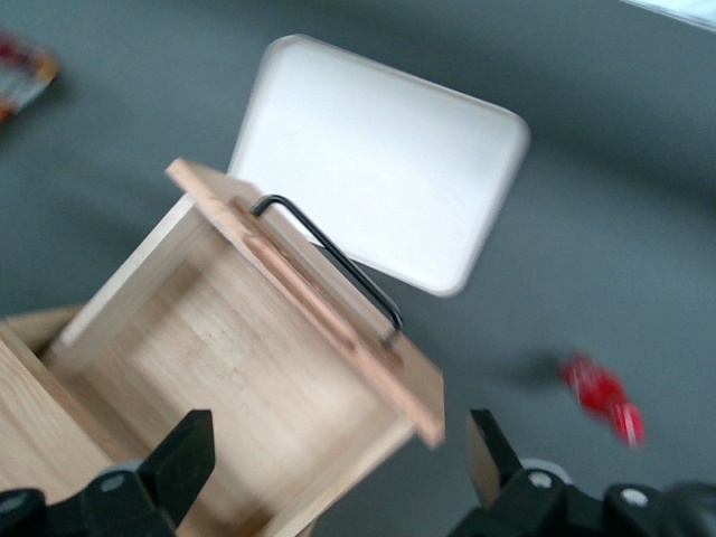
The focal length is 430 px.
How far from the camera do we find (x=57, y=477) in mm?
341

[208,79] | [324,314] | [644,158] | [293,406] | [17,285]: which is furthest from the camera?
[17,285]

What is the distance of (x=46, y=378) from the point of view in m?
0.35

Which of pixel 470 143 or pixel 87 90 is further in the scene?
pixel 87 90

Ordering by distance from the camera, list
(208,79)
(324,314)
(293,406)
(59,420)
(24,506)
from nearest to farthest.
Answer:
(24,506) < (324,314) < (59,420) < (293,406) < (208,79)

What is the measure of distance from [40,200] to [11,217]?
6.3 centimetres

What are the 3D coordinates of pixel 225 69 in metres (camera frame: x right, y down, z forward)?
(-0.199, -0.289, 0.621)

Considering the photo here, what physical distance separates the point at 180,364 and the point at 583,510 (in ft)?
1.35

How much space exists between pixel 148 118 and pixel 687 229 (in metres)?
0.77

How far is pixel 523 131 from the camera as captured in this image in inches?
22.66

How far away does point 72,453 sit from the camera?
1.118ft

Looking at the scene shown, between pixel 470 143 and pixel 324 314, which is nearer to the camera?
pixel 324 314

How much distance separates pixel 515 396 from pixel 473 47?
1.587 ft

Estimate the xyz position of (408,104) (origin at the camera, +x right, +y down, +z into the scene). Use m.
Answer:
(0.063, -0.227, 0.592)

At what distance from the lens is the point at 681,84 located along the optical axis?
0.54 m

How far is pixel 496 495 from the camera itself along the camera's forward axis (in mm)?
105

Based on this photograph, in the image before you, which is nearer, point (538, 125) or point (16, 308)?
point (538, 125)

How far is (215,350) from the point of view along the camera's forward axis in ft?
1.40

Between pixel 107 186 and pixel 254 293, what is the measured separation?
419mm

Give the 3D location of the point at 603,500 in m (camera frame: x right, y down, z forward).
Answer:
(0.053, 0.051, 0.095)

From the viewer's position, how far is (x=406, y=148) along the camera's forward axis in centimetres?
59.9

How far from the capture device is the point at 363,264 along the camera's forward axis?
62.6 centimetres

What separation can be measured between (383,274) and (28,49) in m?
0.63
